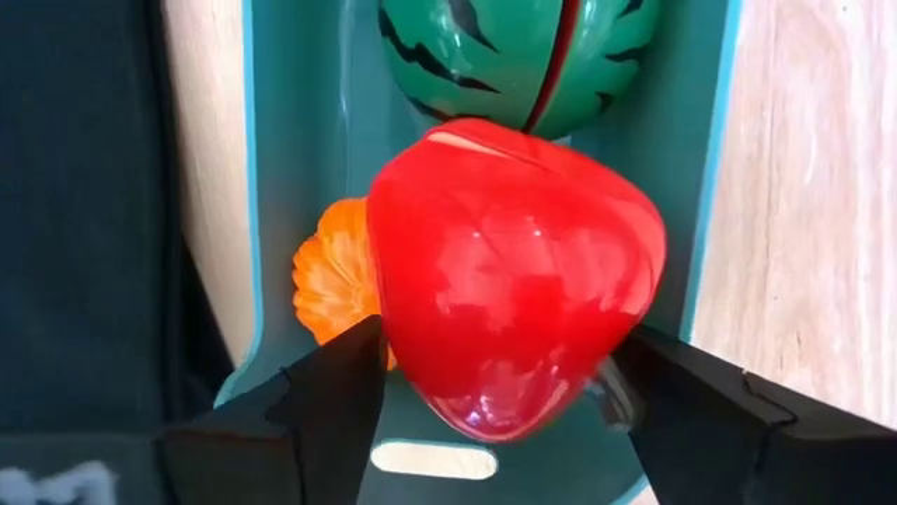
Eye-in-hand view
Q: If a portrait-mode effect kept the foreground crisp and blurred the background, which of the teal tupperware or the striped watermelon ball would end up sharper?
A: The striped watermelon ball
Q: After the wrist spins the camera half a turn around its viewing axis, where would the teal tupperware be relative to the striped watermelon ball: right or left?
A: Right
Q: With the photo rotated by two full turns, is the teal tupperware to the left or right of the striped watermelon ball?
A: Left
